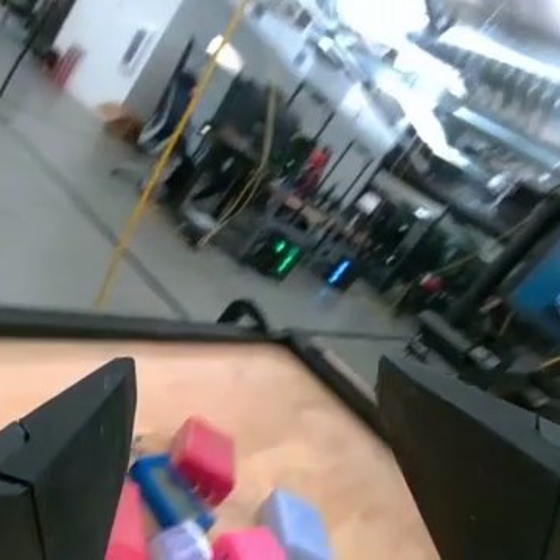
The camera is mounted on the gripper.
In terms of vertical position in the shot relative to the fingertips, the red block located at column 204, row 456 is further down.
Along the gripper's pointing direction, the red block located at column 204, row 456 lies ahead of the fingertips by 22 centimetres.
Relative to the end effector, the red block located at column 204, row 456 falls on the left.
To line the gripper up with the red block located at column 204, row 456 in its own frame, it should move 1 centimetre to the left and 20 centimetres down.
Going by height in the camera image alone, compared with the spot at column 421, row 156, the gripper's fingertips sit lower.
